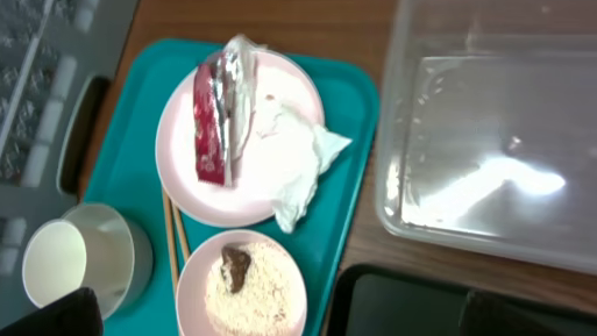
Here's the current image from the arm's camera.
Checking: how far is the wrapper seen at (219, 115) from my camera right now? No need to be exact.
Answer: 14 in or so.
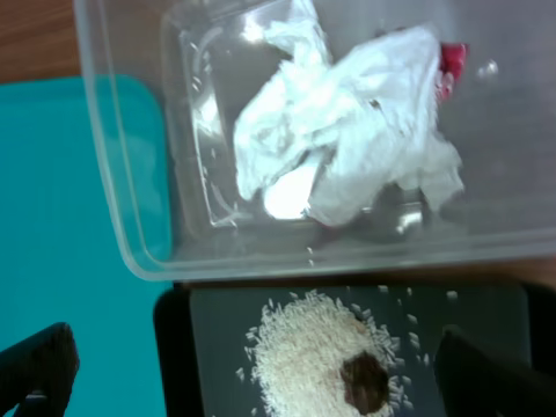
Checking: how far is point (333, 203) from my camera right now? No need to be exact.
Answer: 9 in or so.
